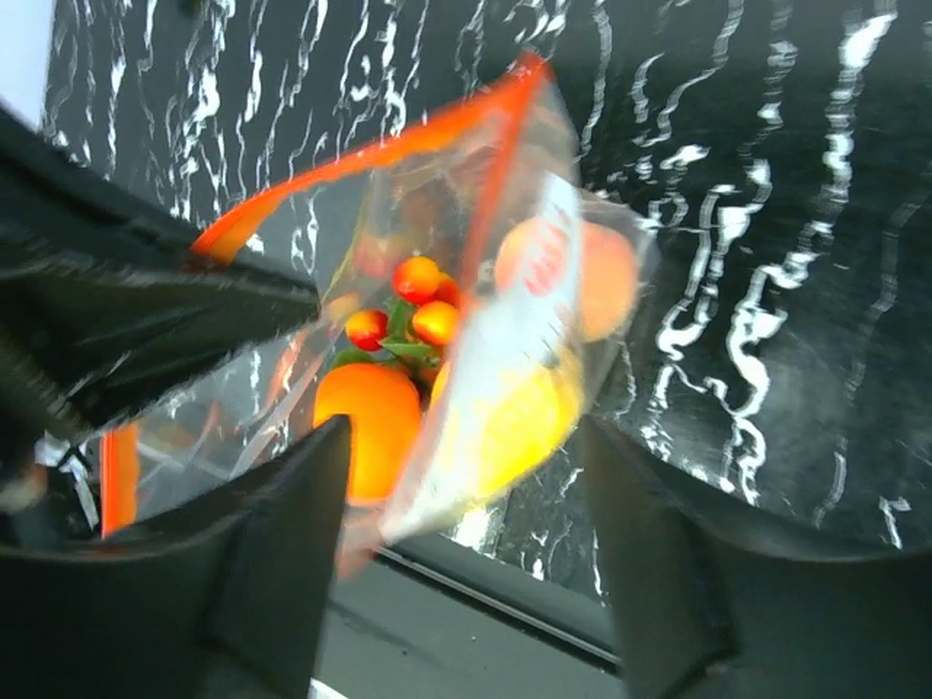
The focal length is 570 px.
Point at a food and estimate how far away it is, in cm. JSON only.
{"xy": [376, 393], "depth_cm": 29.2}
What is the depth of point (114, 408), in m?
0.170
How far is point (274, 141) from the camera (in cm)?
46.6
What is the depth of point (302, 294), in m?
0.189
